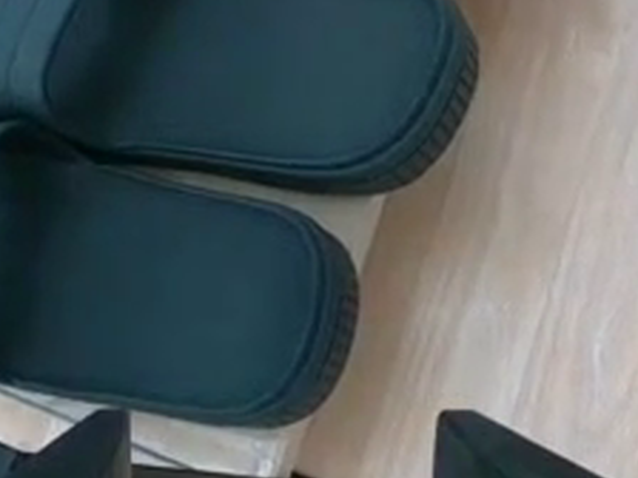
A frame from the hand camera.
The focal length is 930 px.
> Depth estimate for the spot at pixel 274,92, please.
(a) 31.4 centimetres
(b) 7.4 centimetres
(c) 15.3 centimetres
(a) 31.4 centimetres
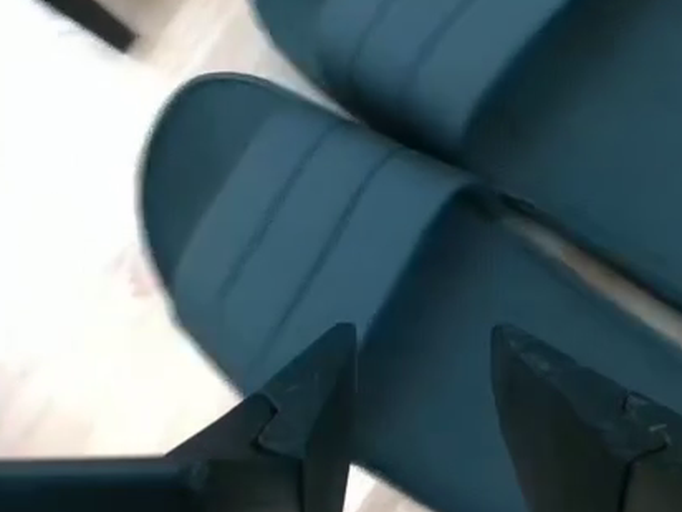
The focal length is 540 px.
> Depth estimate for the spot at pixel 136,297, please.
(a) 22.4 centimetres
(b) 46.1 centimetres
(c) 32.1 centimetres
(a) 22.4 centimetres
